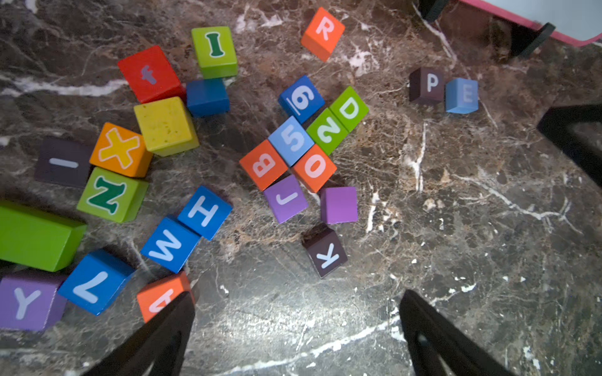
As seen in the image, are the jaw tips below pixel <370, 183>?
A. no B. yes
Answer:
B
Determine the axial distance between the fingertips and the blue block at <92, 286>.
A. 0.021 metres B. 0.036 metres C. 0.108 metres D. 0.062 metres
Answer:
B
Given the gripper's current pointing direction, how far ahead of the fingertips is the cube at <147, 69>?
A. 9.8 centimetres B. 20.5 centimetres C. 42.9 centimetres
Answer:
A
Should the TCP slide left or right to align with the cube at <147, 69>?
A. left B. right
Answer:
A
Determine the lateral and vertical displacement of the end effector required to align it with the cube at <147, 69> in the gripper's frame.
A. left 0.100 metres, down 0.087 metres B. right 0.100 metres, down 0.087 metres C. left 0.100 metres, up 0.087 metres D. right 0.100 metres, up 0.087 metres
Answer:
C
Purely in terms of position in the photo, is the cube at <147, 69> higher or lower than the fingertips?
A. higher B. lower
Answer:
A
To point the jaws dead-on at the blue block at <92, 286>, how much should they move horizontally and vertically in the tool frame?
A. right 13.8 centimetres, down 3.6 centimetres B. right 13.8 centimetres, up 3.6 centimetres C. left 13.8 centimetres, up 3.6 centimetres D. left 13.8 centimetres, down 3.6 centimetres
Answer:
D
